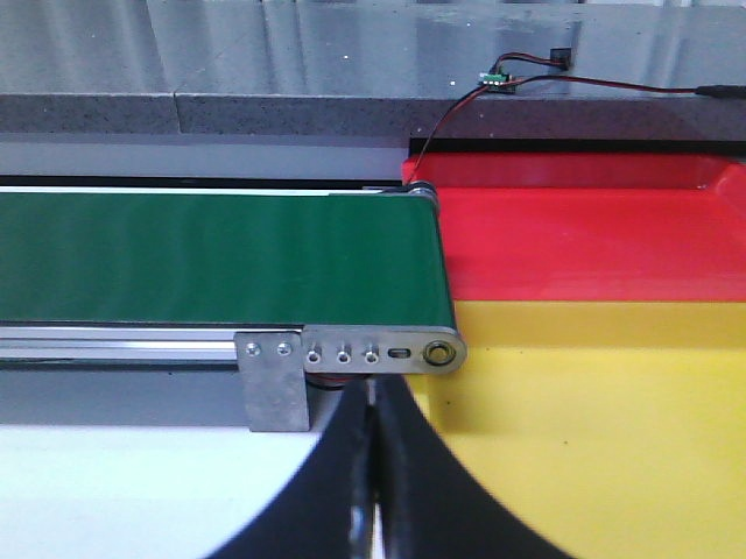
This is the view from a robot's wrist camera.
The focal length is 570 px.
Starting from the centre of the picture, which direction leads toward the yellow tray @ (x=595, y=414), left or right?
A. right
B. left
A
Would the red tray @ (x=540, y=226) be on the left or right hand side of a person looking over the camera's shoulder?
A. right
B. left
A
